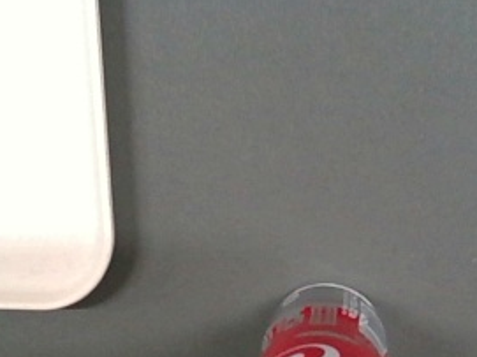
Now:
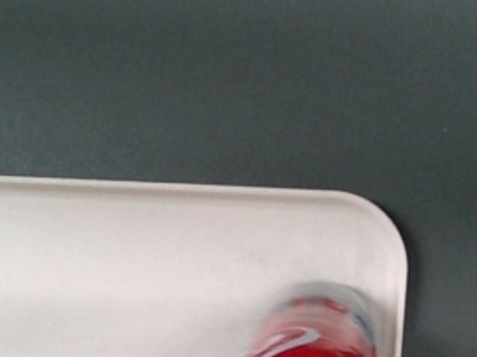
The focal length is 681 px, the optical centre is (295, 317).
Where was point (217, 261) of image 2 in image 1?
out of view
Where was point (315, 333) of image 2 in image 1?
moved
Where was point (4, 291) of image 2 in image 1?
out of view
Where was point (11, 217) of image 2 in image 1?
out of view
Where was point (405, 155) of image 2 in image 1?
out of view
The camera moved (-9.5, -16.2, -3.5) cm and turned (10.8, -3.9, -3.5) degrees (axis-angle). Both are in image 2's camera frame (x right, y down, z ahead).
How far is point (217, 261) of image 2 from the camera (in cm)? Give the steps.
Same point in image 1: out of view, so can't triangulate
Estimated depth ≈ 32.2 cm
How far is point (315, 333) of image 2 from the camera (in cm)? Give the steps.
Same point in image 1: it moved, so can't triangulate
Estimated depth ≈ 21.5 cm
